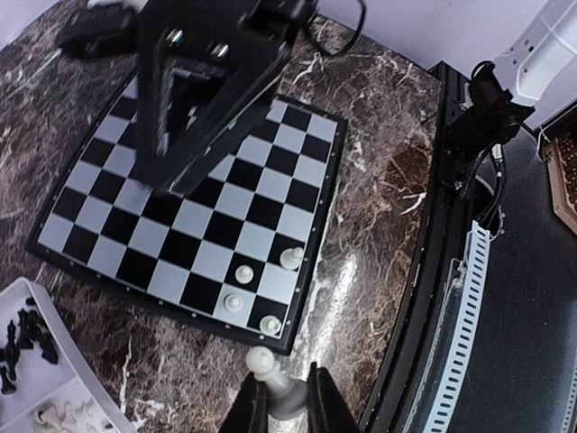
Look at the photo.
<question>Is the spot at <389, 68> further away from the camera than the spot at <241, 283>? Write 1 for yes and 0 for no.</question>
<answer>1</answer>
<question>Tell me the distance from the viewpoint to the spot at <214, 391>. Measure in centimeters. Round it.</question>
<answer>25 centimeters.</answer>
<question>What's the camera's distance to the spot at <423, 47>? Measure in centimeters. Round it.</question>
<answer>51 centimeters.</answer>
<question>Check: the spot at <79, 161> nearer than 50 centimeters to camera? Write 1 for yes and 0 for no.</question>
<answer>1</answer>
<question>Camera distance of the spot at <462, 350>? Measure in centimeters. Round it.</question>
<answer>31 centimeters.</answer>
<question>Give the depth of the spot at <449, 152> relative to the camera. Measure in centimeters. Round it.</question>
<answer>40 centimeters.</answer>
